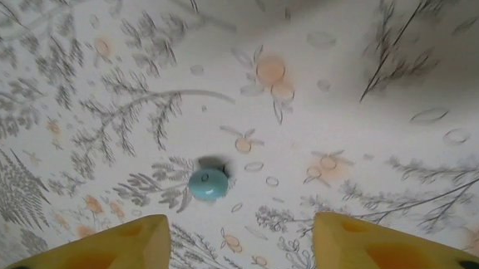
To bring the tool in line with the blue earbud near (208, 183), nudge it left.
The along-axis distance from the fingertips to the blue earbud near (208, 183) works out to 2.4 inches.
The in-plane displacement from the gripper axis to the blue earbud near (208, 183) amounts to 0.6 inches left and 1.3 inches down.
